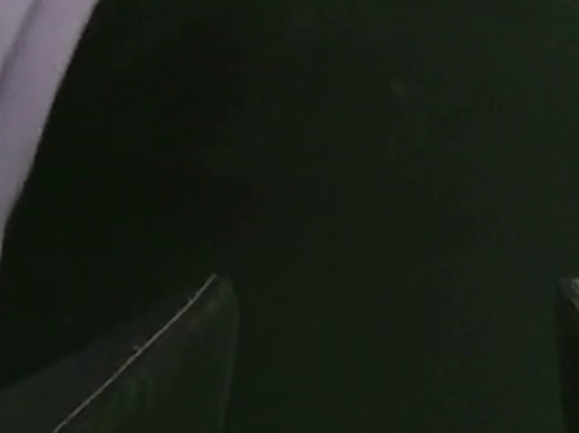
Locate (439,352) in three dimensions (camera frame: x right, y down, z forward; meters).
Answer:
(0.040, 0.036, 0.229)

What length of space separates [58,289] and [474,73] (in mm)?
110

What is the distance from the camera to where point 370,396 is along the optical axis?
224mm

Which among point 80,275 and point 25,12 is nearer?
point 25,12

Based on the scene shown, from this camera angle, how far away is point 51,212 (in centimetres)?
18.4

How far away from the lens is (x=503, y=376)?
9.42 inches

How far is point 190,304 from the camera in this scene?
0.131m

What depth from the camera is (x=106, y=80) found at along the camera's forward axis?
18.0 cm

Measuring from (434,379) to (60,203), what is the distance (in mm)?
107

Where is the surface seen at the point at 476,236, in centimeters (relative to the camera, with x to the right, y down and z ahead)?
(5.0, 0.5, 22.6)

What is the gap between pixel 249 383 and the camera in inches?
8.29

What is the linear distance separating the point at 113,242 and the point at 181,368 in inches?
2.97

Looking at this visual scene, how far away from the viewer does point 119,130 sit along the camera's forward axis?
0.185m

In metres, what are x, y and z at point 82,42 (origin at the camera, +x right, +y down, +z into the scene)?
(-0.040, -0.034, 0.175)

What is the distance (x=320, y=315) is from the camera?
214mm

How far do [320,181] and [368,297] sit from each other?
1.32 inches

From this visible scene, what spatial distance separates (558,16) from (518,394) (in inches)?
4.23

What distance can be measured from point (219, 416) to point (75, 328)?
0.202 ft

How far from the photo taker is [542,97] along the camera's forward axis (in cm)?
22.3
